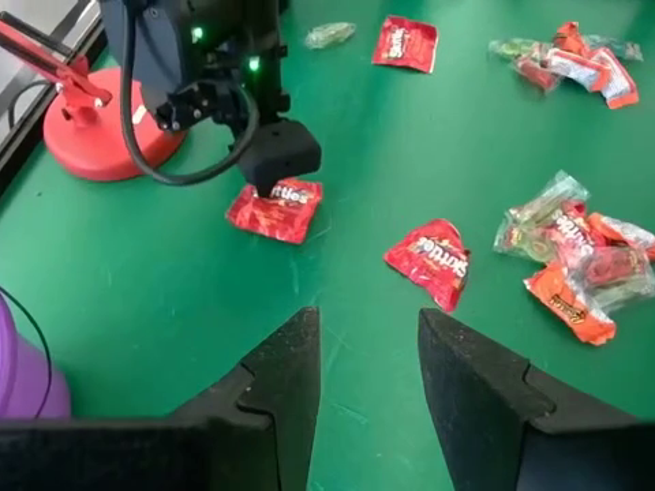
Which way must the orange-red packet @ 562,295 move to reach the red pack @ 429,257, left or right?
left
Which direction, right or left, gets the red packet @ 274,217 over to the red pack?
right
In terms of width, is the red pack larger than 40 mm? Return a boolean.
true
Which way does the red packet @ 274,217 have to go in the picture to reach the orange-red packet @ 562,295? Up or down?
down
